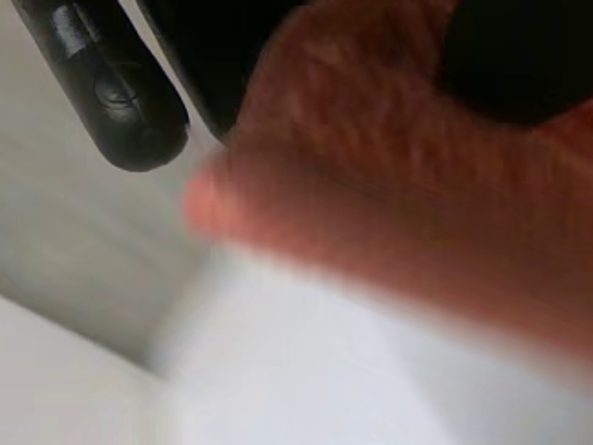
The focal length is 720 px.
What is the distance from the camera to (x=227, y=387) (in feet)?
1.681

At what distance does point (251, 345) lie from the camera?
0.517 meters

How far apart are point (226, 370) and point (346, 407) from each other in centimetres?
14.1

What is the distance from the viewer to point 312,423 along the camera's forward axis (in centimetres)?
42.3

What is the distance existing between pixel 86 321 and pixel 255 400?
0.850 ft

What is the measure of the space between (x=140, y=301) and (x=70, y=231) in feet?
0.305

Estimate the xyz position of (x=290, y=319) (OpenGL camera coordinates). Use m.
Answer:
(-0.004, -0.065, -0.498)

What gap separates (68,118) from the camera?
23.79 inches

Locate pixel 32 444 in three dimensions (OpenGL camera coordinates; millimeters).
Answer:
(-173, -145, -493)

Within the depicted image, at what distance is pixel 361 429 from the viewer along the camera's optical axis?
389 millimetres

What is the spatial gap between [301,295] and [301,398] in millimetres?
82

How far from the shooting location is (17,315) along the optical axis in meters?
0.622

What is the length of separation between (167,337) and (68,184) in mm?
157

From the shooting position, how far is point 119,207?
646mm

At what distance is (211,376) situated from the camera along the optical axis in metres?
0.535

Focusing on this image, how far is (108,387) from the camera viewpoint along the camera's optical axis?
0.611 m

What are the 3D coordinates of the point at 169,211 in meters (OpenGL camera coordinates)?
(-0.115, 0.011, -0.658)

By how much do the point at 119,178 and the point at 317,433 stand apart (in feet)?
1.042
